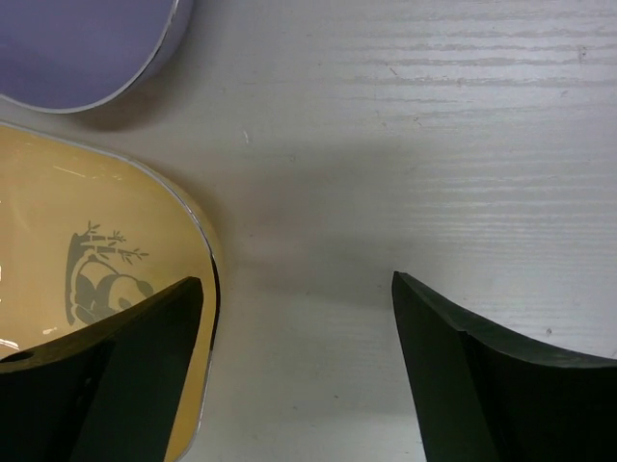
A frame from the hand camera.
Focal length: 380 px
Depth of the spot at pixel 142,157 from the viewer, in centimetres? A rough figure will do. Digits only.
16
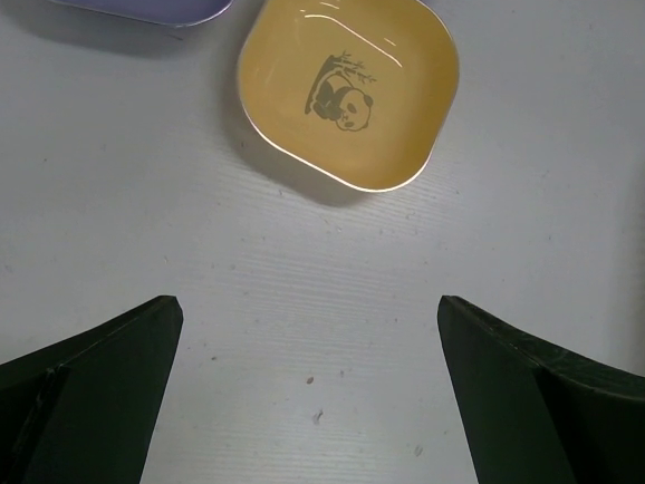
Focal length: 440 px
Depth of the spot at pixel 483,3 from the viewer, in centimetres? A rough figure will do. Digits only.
36
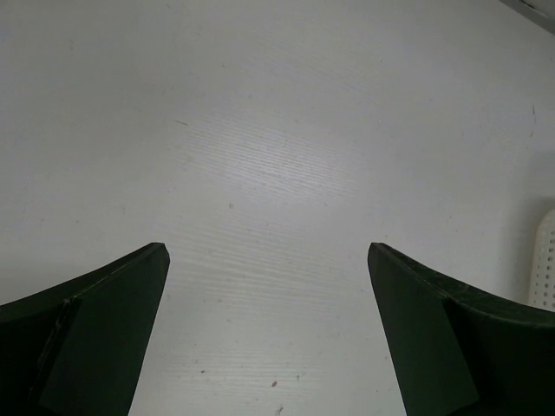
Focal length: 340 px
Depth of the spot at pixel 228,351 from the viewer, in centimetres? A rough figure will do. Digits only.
30
